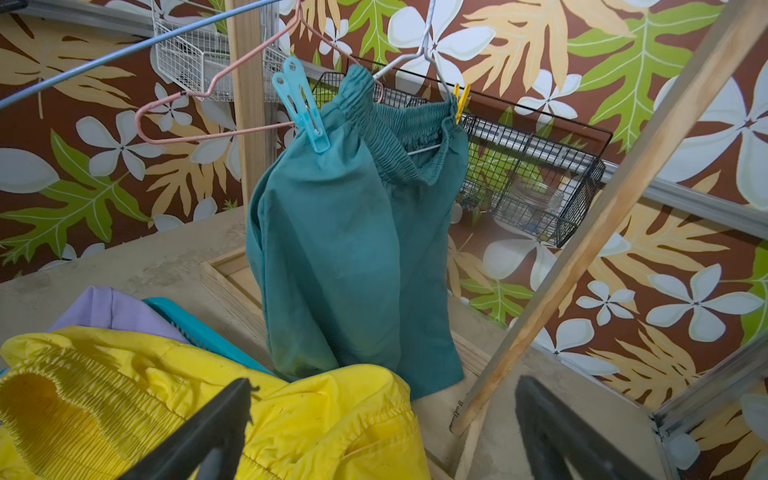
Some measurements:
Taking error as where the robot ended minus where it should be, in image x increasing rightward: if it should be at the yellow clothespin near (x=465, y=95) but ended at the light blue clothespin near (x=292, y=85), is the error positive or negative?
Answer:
negative
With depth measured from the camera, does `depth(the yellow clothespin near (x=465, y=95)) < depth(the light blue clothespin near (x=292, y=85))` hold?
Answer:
no
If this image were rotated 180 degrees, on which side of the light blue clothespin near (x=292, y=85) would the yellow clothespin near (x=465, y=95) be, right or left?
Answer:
left
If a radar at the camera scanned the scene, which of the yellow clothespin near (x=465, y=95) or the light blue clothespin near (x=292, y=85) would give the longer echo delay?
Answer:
the yellow clothespin
